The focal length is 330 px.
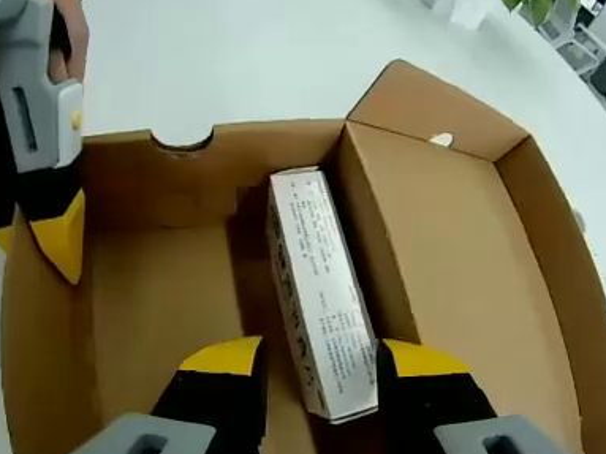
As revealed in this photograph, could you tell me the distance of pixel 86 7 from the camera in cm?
30.6

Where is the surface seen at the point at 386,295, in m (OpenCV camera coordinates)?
(0.034, 0.028, 0.132)

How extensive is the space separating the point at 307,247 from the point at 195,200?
0.072m

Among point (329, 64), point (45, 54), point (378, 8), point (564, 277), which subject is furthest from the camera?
point (378, 8)

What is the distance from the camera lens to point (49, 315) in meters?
0.119

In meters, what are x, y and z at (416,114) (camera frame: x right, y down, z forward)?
(0.062, -0.060, 0.165)

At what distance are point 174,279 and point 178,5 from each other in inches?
13.97

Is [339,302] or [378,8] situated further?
[378,8]

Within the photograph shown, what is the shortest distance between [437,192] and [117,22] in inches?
15.45

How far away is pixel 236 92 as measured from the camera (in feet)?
0.919

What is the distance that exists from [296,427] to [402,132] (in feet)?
0.585

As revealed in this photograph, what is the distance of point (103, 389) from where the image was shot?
14.9 centimetres

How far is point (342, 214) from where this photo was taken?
0.163 metres

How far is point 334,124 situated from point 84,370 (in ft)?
0.617

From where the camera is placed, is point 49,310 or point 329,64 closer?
point 49,310

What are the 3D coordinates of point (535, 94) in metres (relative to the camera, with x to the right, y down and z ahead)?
(0.425, -0.231, 0.464)

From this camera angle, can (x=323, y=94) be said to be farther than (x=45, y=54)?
Yes

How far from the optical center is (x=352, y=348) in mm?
131

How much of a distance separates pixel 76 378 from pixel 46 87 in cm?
13.9

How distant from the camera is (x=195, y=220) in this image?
19.9 centimetres

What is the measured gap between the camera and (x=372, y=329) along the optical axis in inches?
5.36

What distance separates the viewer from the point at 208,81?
0.916 feet

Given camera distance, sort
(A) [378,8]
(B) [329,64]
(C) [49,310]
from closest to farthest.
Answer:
1. (C) [49,310]
2. (B) [329,64]
3. (A) [378,8]
